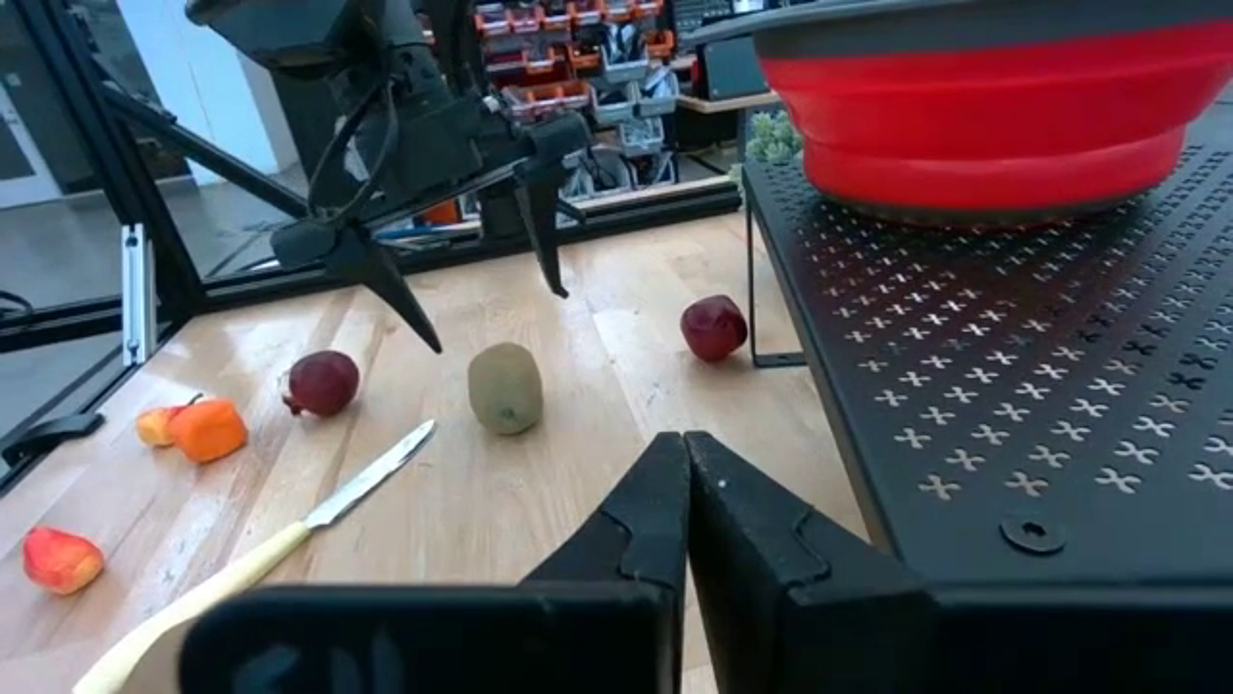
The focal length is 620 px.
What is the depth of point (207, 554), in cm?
33.7
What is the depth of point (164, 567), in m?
0.331
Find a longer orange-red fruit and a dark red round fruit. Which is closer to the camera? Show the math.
Longer orange-red fruit: pixel (62, 558), depth: about 31.8 cm
Dark red round fruit: pixel (713, 320), depth: about 42.5 cm
Comparison: 31.8 < 42.5
Closer: longer orange-red fruit
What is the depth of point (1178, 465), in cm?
11.7
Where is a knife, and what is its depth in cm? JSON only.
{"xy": [108, 667], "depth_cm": 26.4}
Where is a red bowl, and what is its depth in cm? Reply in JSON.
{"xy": [1025, 128], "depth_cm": 19.8}
